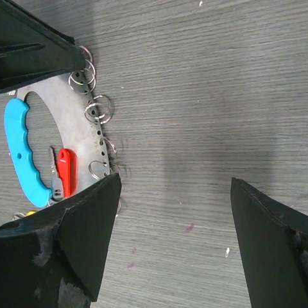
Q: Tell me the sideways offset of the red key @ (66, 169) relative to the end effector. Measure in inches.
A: 4.1 in to the left
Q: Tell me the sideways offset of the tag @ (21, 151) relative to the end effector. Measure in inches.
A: 6.4 in to the left
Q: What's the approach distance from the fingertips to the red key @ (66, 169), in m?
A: About 0.060 m
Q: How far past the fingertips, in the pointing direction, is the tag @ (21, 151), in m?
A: About 0.087 m
